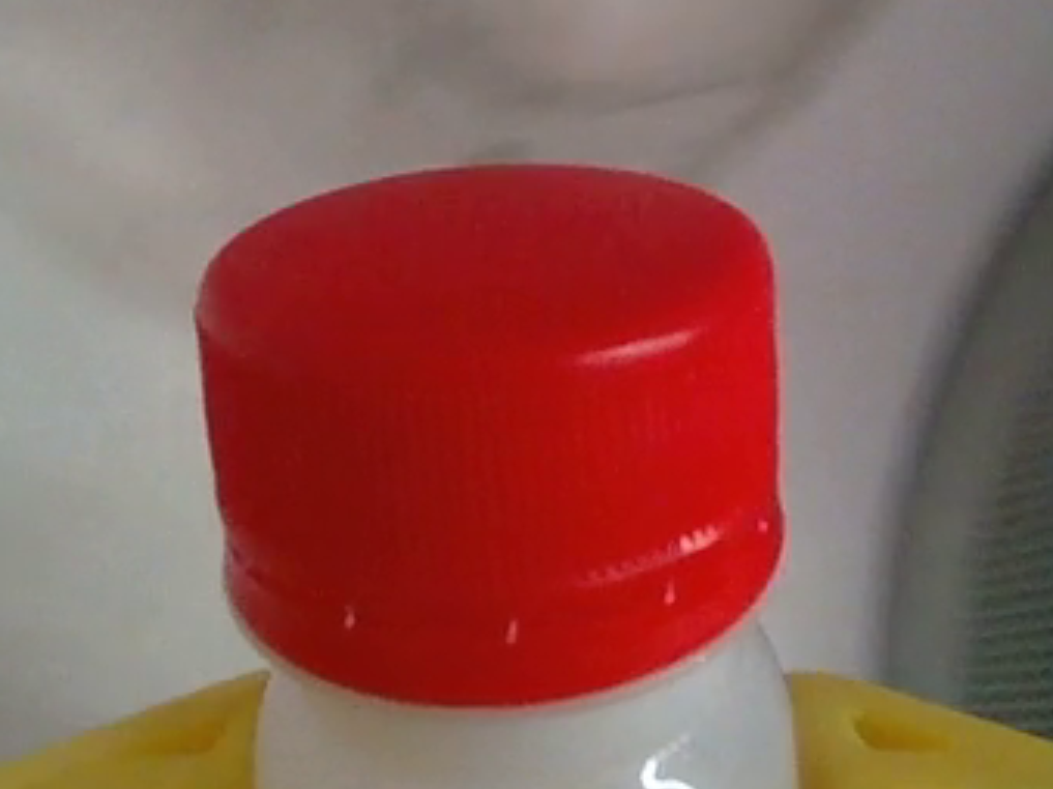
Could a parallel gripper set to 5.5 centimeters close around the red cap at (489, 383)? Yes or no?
Yes
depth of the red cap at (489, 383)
2 inches
